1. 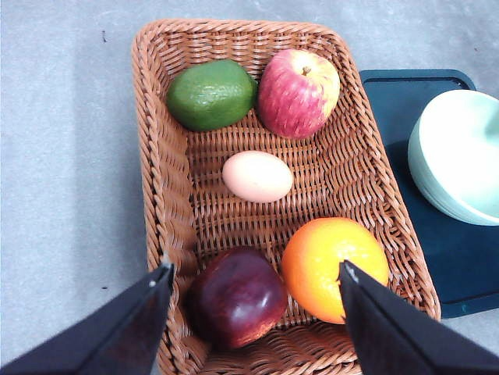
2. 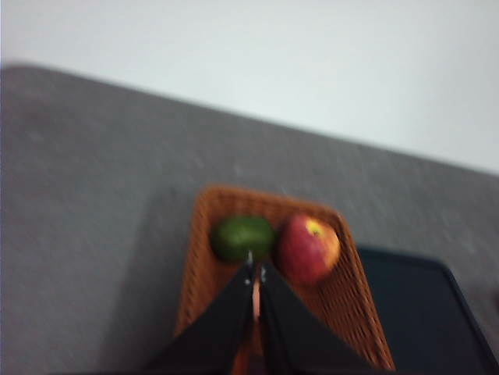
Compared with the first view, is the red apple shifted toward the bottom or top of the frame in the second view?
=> Bottom
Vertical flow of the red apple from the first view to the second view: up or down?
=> Down
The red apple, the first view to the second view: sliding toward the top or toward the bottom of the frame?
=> Toward the bottom
